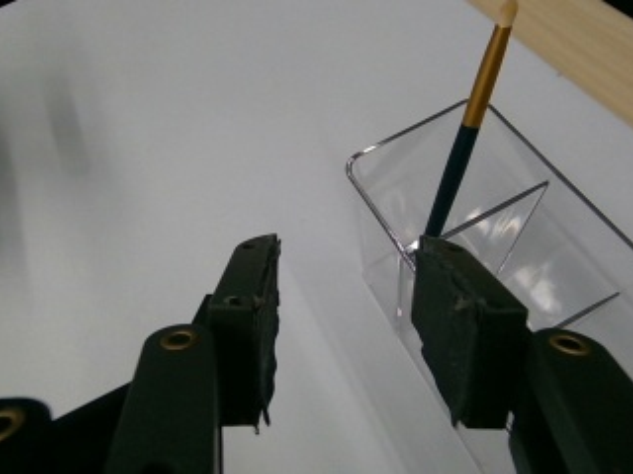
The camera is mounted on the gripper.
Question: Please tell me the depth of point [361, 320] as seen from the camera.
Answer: Around 0.238 metres

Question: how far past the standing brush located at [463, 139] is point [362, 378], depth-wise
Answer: Around 0.057 metres

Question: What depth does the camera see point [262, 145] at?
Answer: Around 0.308 metres

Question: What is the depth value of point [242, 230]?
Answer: Around 0.278 metres

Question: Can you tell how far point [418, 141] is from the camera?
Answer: Around 0.173 metres

